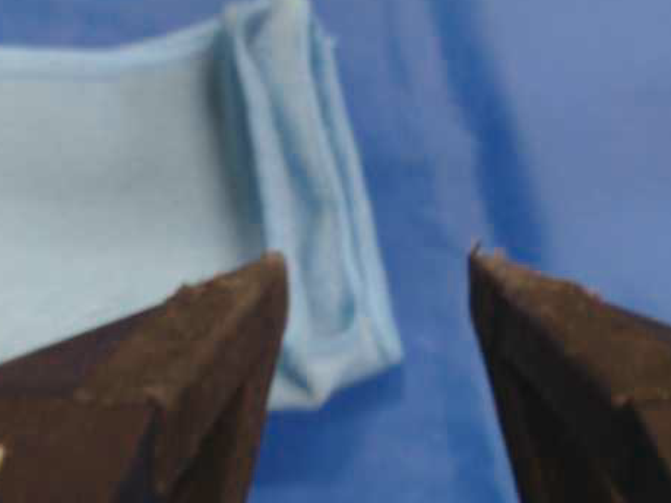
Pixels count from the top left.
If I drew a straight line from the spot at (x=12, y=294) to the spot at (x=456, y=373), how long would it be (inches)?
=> 5.7
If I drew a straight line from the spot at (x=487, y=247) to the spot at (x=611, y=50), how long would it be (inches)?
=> 3.4
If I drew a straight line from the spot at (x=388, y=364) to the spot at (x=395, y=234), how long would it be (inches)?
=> 1.8
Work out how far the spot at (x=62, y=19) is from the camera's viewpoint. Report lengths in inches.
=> 13.7
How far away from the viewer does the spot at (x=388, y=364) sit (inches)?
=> 11.1
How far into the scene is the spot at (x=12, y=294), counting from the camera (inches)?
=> 12.0
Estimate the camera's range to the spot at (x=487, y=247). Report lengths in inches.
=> 11.8
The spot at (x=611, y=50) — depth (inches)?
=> 12.7
